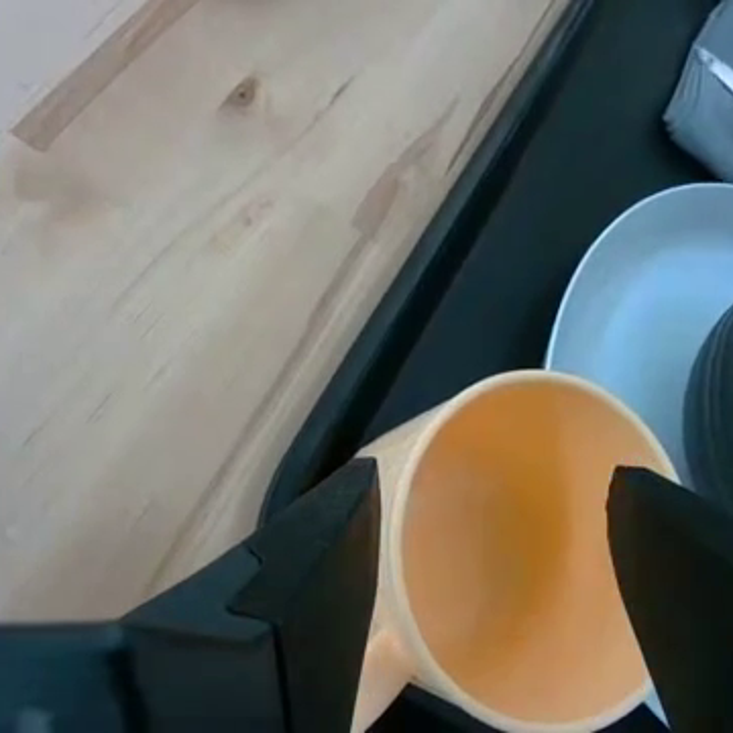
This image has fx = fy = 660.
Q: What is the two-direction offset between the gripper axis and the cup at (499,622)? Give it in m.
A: right: 0.012, down: 0.103
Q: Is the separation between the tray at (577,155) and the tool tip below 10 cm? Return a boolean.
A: False
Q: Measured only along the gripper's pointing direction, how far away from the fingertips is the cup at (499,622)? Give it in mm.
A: 87
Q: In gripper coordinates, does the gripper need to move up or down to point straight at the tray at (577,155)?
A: up
